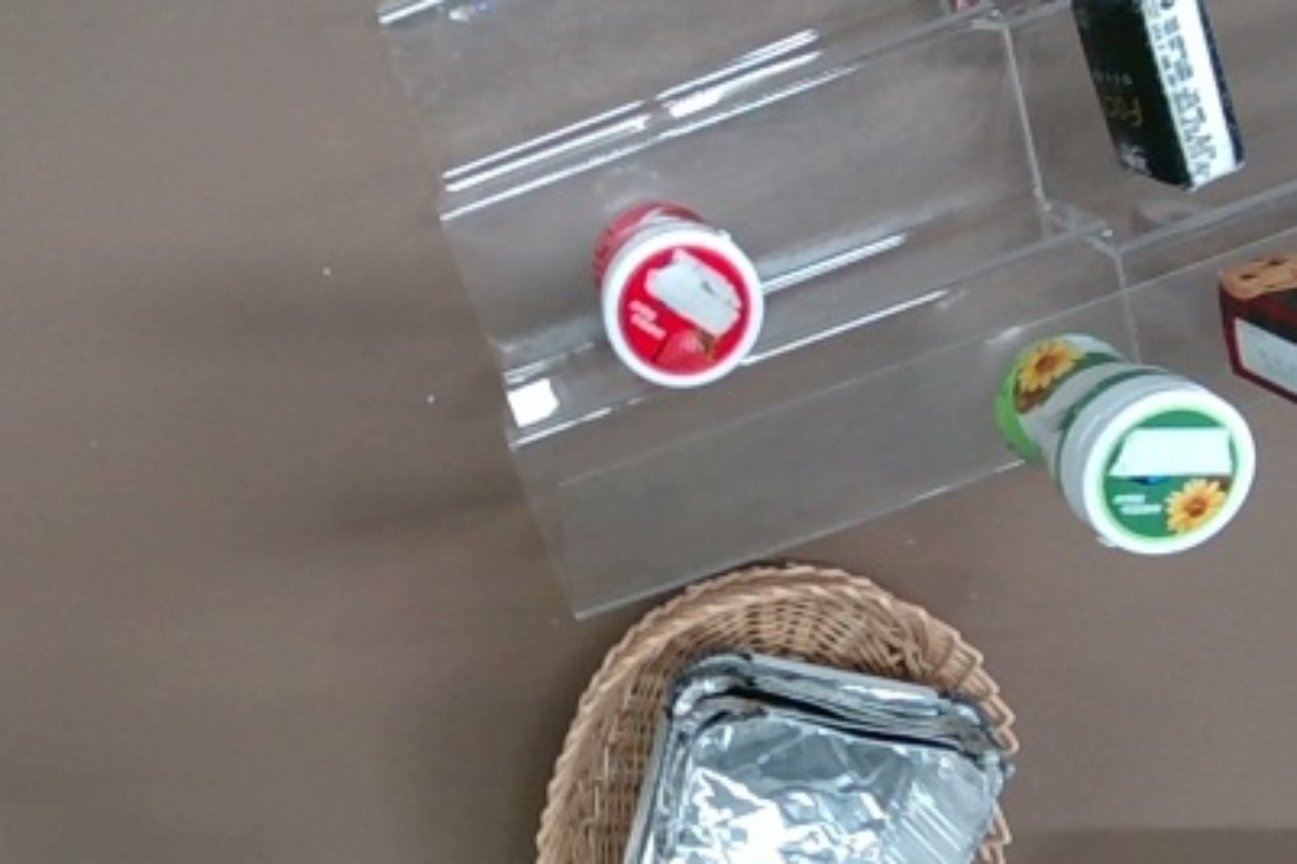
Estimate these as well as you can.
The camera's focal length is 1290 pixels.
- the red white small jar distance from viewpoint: 16 inches
